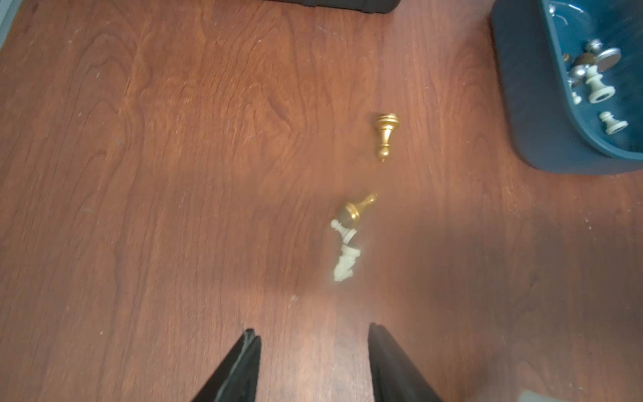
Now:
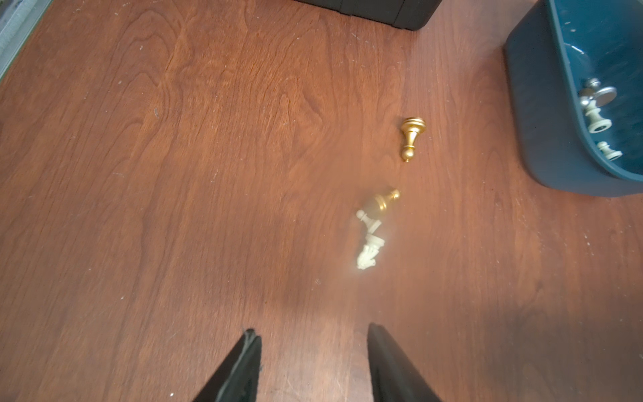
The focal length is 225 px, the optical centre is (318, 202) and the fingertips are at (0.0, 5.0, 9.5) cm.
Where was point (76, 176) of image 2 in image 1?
[46, 216]
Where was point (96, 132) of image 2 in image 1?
[61, 169]
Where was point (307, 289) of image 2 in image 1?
[283, 307]
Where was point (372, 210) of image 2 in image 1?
[346, 219]
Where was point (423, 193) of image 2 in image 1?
[403, 192]
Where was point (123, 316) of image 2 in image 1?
[103, 350]
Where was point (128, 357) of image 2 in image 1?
[111, 390]
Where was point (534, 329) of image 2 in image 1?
[529, 326]
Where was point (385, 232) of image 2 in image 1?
[363, 239]
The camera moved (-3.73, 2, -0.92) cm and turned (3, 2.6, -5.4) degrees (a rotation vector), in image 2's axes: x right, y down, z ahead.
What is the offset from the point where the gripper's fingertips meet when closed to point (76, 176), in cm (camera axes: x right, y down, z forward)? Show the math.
Match in image 1: (46, 216)
Lens distortion: small
Without the rotation = (46, 216) rotated by (-3, -2.6, 5.4) degrees = (18, 201)
Parallax in x = 18 - 76 = -58 px
Pixels from centre = 18 - 318 = -300 px
Depth = (focal length × move right - pixels from centre × move ahead) / parallax = (225 × (-3.73) - (-300) × (-0.92)) / (-58) = (-839.25 - 276) / (-58) = -1115.25 / (-58) = 19.2 cm
Right of the camera = (x - centre x) × depth / focal length = (76 - 318) × 19.2 / 225 = -20.7 cm
Down from the camera = (y - centre y) × depth / focal length = (176 - 202) × 19.2 / 225 = -2.2 cm
From the fingertips = (right, down, depth) - fingertips = (-20.7, -2.2, 19.2) - (0.0, 5.0, 9.5) = (-20.7, -7.2, 9.7) cm
Between the fingers? no
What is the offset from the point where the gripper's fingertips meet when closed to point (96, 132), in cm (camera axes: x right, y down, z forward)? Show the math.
Match in image 1: (61, 169)
Lens distortion: small
Without the rotation = (61, 169) rotated by (-3, -2.6, 5.4) degrees = (43, 154)
Parallax in x = 43 - 96 = -53 px
Pixels from centre = 43 - 318 = -275 px
Depth = (focal length × move right - pixels from centre × move ahead) / parallax = (225 × (-3.73) - (-275) × (-0.92)) / (-53) = (-839.25 - 253) / (-53) = -1092.25 / (-53) = 20.6 cm
Right of the camera ≈ -20.4 cm
Down from the camera ≈ -6.1 cm
From the fingertips = (right, down, depth) - fingertips = (-20.4, -6.1, 20.6) - (0.0, 5.0, 9.5) = (-20.4, -11.1, 11.1) cm
Between the fingers? no
